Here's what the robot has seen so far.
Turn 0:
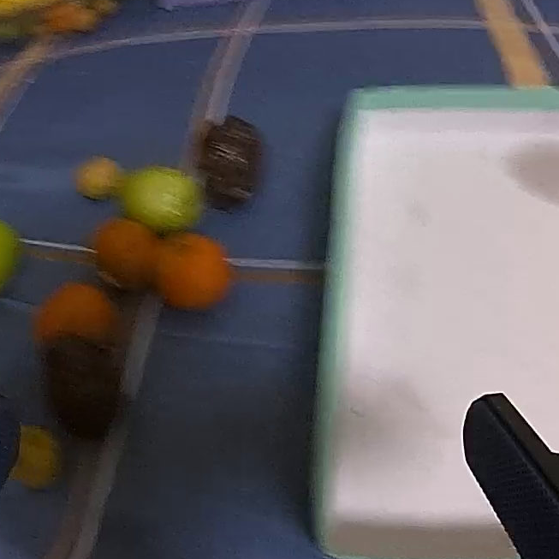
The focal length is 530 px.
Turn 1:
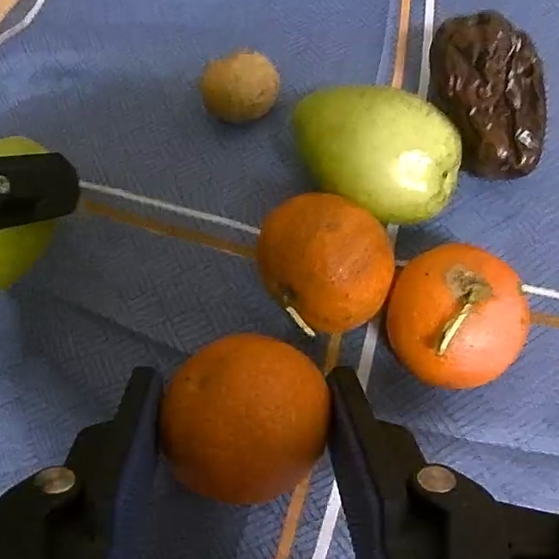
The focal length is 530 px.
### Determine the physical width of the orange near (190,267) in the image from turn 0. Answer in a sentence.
The width of the orange near (190,267) in the image from turn 0 is 3.7 cm.

